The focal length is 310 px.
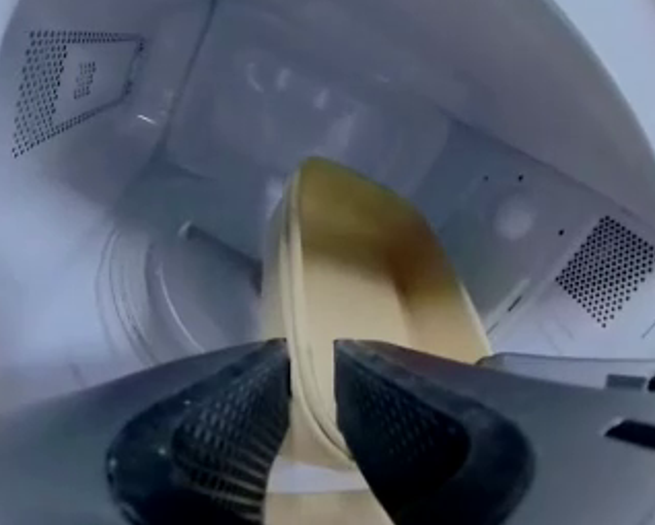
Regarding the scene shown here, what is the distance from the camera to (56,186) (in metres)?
0.134

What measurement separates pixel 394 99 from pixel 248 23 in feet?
0.538

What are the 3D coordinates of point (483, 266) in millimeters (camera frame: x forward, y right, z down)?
(255, 132, 7)

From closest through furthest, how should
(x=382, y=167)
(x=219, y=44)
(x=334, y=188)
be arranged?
(x=334, y=188) → (x=219, y=44) → (x=382, y=167)

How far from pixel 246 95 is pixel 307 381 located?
0.263 metres

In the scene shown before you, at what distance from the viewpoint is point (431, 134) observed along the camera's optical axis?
0.312 meters

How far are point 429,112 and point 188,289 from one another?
0.285 metres

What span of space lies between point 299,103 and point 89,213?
21.4cm

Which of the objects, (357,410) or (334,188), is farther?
(334,188)

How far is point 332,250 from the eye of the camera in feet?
0.672

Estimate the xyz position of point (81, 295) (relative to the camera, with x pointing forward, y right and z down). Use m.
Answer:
(0.137, -0.125, 0.023)

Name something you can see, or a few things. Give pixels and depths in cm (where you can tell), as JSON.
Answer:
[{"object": "glass turntable", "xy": [161, 285]}, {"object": "tan food container", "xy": [365, 262], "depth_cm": 20.9}]

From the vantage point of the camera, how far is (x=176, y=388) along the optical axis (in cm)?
7.4

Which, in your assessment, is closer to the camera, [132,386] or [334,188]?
[132,386]

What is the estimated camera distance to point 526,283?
218 millimetres

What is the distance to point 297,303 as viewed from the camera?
0.402ft

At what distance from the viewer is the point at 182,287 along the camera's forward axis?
0.184 meters

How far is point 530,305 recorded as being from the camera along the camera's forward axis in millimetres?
213
